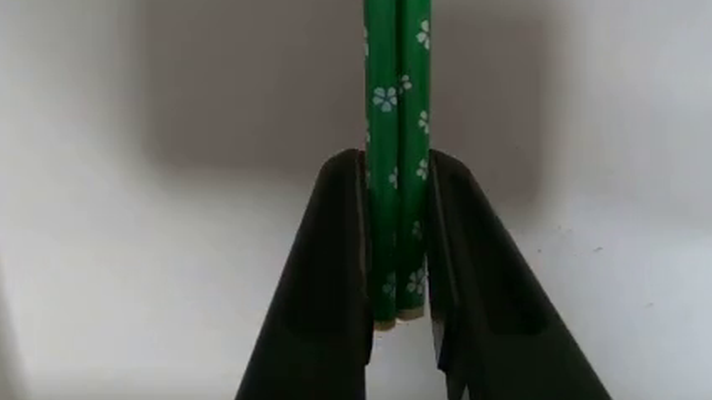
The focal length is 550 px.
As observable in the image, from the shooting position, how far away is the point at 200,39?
0.14 meters

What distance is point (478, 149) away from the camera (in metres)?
0.15

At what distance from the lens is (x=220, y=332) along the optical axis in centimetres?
17.0

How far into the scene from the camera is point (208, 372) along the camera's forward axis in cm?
17.4

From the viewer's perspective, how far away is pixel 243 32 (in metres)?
0.14

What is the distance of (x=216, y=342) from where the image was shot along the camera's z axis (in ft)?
0.56

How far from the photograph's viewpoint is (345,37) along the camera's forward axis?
0.455ft

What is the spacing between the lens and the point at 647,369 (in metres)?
0.16

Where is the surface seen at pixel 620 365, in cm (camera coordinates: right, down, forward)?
(7.8, 4.9, 16.2)

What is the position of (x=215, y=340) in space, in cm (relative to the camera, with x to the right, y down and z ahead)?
(-4.3, 4.3, 17.0)

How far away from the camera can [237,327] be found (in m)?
0.17
